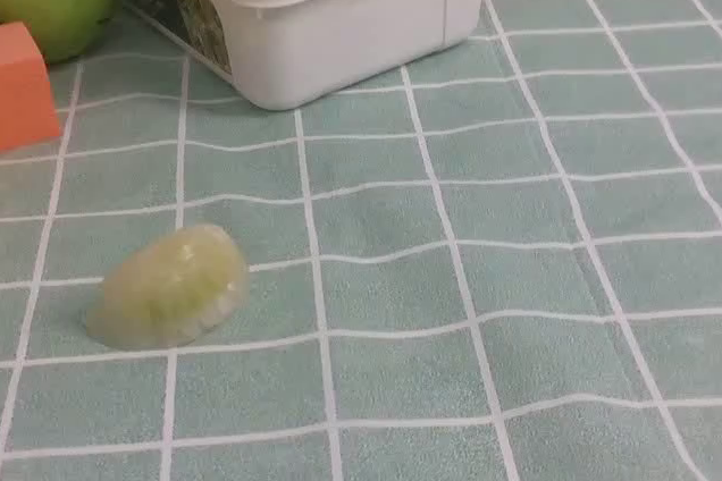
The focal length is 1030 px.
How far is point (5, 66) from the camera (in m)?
0.395
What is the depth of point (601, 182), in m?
0.376
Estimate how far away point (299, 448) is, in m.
0.289
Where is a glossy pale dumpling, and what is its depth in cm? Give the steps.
Pixel: (173, 292)
Endpoints: (94, 338), (239, 251)
Span in pixels = √((239 - 94)² + (338 - 251)²) = 169 px
Physical span ≈ 5.4 cm
Distance from the camera = focal length · physical span / span in pixels = 1030 · 5.4 / 169 = 32.9 cm
